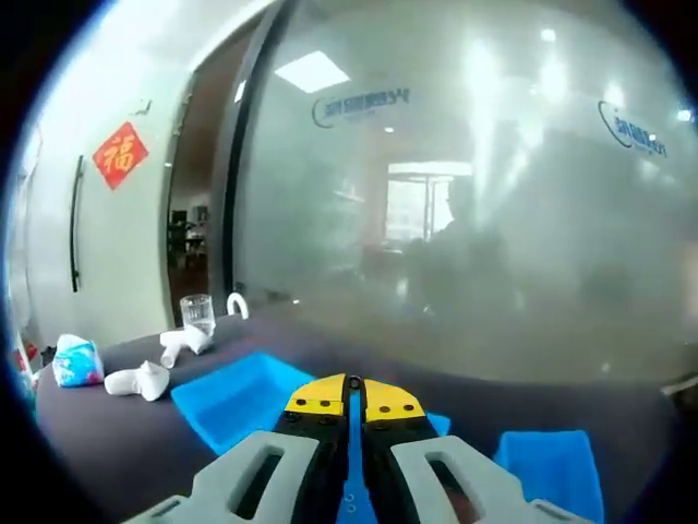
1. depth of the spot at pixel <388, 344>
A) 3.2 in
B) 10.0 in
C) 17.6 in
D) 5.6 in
C
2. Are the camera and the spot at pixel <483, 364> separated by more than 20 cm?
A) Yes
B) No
A
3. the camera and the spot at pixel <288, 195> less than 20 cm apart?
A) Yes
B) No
B
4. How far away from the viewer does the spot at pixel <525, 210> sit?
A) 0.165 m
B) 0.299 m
B
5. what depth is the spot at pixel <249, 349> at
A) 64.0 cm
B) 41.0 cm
B
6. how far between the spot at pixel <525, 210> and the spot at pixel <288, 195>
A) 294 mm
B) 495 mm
B
